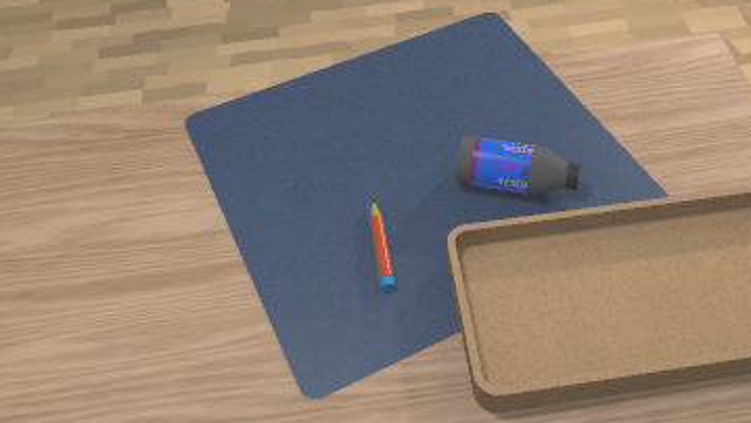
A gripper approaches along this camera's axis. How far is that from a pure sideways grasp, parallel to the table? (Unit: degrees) 51°
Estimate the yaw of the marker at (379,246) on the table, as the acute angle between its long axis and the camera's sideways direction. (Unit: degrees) 82°
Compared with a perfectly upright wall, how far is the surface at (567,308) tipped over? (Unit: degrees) 90°
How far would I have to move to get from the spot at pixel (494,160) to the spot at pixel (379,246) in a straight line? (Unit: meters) 0.153 m
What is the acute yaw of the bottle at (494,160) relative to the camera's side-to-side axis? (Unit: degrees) 16°
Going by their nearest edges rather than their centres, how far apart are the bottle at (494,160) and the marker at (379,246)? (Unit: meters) 0.091 m
